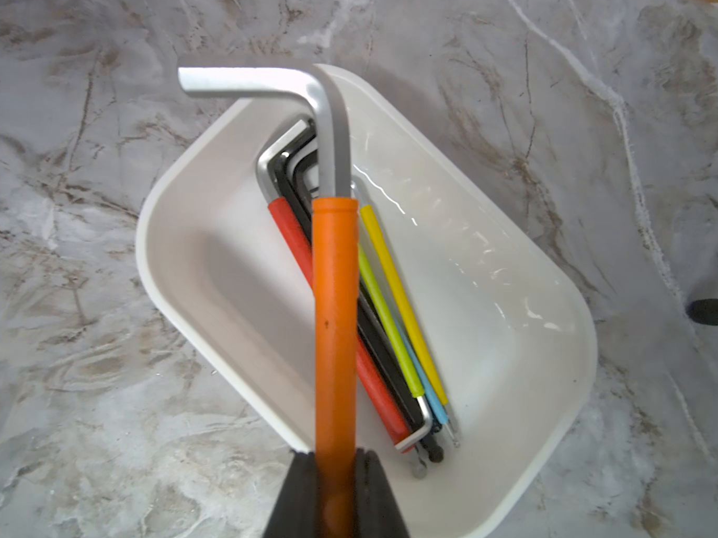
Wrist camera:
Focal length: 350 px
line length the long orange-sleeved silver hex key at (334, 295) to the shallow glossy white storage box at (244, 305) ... 17.6 cm
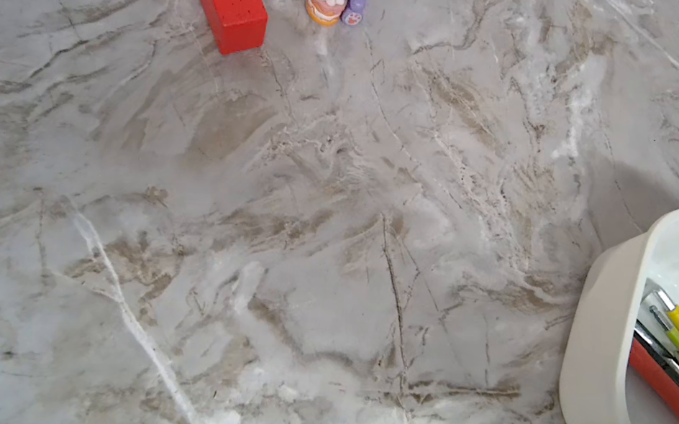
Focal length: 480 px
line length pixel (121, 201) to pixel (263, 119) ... 9.5 cm
